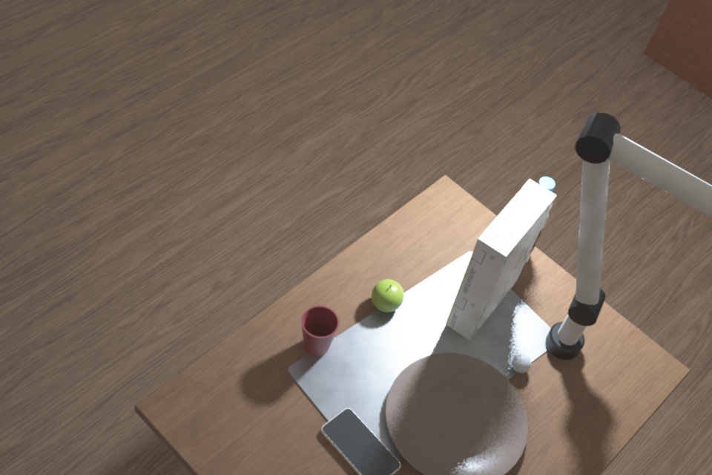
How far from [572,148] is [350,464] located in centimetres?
170.9

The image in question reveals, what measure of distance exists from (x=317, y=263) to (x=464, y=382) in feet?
3.103

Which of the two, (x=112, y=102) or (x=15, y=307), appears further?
(x=112, y=102)

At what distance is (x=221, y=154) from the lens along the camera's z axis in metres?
2.740

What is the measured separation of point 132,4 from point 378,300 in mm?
1865

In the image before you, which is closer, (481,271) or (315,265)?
(481,271)

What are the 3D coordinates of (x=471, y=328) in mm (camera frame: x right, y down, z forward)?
(220, 173, 1700)

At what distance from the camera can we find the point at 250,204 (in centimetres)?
263.8

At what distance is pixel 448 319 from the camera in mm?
1729

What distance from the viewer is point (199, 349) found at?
91.74 inches

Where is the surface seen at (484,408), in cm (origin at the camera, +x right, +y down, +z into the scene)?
(23.7, 31.5, 164.2)

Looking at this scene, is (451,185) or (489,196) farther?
(489,196)

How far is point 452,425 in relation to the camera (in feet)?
5.292

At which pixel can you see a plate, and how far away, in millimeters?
(456, 416), 1625 millimeters

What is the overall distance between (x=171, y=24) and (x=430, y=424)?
77.36 inches

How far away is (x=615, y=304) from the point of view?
2577mm

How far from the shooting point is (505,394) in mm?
1654

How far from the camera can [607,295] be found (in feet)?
8.506

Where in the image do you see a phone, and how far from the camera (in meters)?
(360, 445), 1.565 meters
